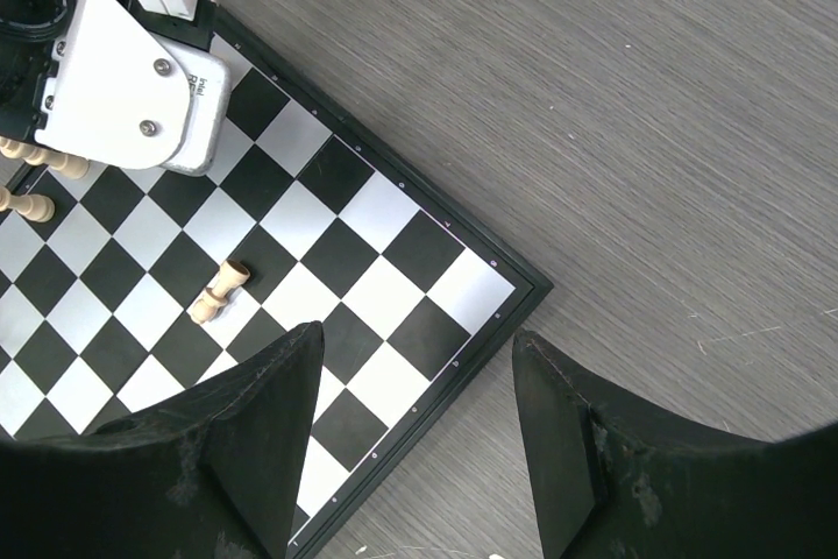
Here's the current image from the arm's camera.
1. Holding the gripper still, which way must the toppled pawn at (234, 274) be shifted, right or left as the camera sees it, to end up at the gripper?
right
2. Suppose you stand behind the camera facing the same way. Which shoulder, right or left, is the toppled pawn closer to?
left
